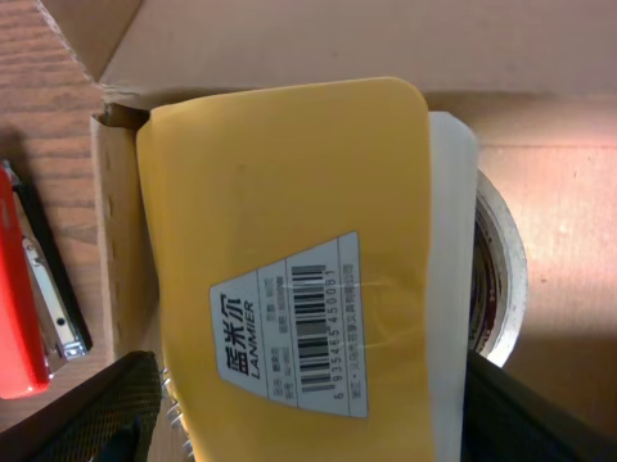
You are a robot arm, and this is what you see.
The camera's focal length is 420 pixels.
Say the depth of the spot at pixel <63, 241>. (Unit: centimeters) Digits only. 20.4
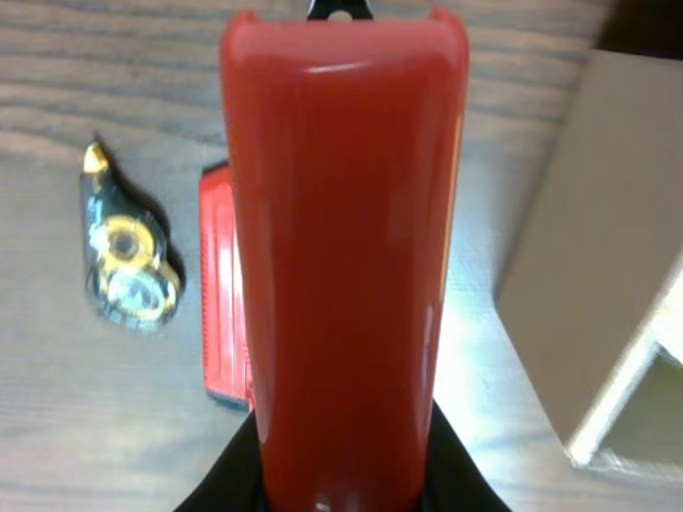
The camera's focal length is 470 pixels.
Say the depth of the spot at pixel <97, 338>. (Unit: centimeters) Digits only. 27.0
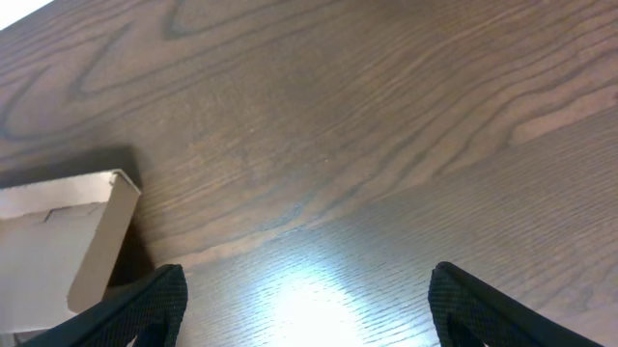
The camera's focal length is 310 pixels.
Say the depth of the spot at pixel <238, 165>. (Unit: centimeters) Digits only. 34.3
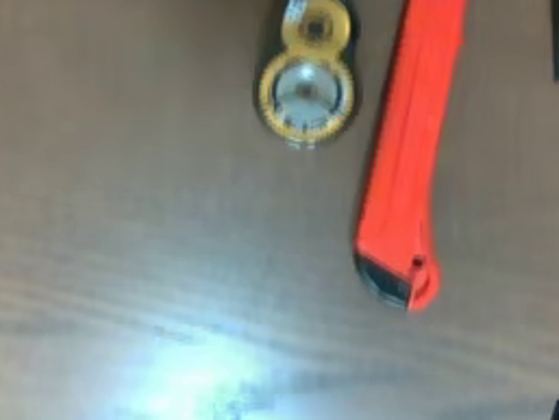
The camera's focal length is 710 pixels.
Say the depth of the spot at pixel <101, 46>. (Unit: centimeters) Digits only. 31.0
